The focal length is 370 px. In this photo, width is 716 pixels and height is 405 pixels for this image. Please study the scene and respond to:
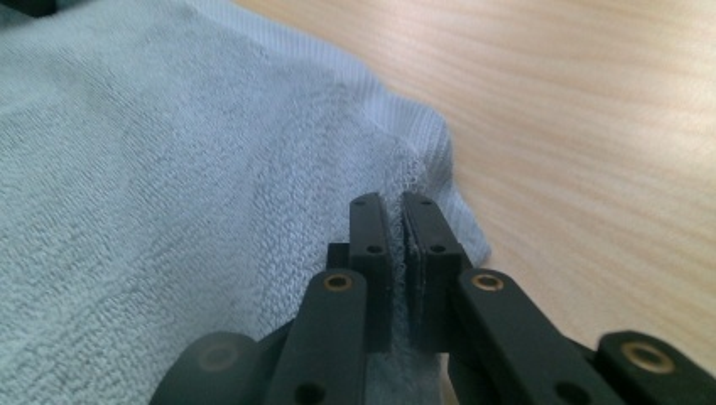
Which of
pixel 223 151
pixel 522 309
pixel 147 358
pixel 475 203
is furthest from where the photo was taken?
pixel 223 151

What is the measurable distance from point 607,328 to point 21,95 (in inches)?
10.60

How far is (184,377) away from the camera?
0.175 feet

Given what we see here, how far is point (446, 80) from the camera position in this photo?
16.0 centimetres

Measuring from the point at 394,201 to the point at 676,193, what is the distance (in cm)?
9.2

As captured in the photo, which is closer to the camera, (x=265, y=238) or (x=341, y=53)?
(x=265, y=238)

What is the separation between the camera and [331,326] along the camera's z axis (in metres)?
0.059

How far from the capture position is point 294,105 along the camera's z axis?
0.163 m

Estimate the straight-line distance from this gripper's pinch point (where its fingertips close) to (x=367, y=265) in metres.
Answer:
0.036

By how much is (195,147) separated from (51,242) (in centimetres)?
6.3

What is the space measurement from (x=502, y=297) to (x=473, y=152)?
0.263ft

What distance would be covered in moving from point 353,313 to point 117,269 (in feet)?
0.326

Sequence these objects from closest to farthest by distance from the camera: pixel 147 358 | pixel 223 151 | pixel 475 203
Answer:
pixel 147 358, pixel 475 203, pixel 223 151

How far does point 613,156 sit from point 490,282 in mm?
92

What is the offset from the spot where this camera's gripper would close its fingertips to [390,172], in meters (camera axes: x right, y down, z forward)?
(0.002, -0.016, 0.009)

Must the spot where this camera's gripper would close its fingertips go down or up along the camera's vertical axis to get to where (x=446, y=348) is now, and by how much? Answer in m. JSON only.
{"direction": "down", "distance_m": 0.024}

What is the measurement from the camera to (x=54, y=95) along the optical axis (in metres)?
0.182

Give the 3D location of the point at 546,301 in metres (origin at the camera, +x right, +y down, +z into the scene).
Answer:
(0.055, 0.029, 0.106)

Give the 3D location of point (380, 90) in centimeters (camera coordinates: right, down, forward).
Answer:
(1.0, -5.0, 16.3)

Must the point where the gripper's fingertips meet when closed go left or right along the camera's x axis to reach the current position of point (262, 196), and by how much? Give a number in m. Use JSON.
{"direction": "left", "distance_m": 0.044}

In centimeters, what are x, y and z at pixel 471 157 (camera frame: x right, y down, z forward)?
(4.1, -1.6, 13.3)

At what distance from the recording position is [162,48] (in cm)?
19.6

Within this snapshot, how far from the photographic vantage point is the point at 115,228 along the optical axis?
13.5cm

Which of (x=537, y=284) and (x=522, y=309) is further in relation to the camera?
(x=537, y=284)

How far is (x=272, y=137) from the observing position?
156 mm

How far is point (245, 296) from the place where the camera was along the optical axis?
0.355ft
